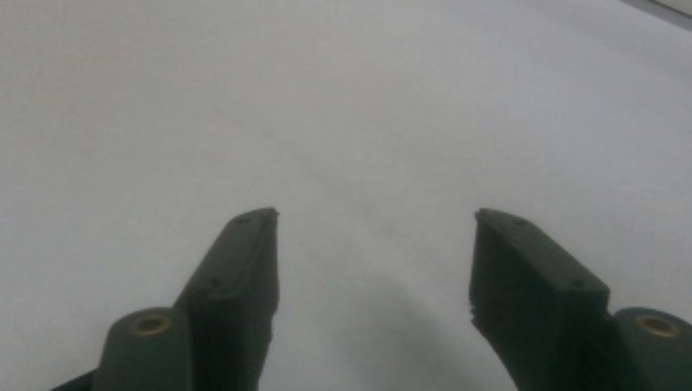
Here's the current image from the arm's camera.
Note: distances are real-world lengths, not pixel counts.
Distance (the spot at (15, 17), the spot at (398, 40)) = 17.6 centimeters.
line length the spot at (438, 331) to the spot at (83, 190) = 12.7 centimeters.
the spot at (83, 190) camera range = 15.5 centimeters.
the spot at (440, 32)/the spot at (390, 167) farther from lens = The spot at (440, 32).
the spot at (339, 213) compared to the spot at (398, 40), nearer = The spot at (339, 213).
far object the spot at (438, 331) vs the spot at (15, 17) = The spot at (15, 17).
the spot at (339, 213) distance from the spot at (390, 167) = 2.5 centimeters.
